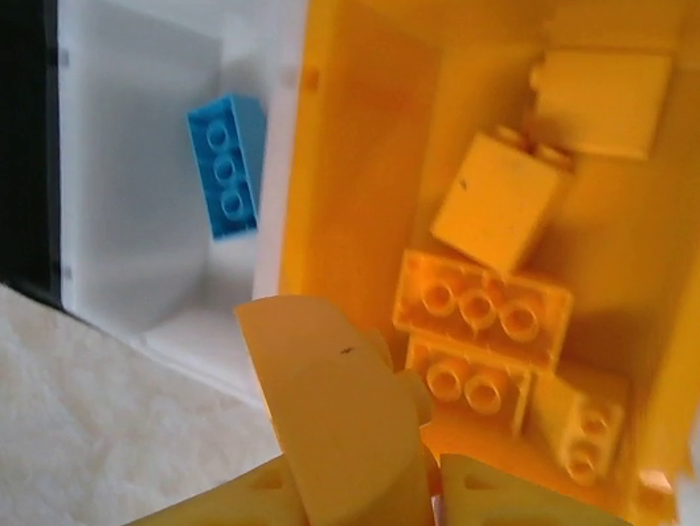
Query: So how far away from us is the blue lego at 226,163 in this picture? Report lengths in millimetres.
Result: 251
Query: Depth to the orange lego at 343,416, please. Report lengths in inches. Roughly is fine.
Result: 3
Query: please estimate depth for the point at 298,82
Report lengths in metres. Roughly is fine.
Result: 0.16
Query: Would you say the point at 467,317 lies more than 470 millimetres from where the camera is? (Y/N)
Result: N.
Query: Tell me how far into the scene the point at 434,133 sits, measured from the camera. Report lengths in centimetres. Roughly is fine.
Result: 21
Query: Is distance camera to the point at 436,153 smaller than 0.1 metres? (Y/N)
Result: N.
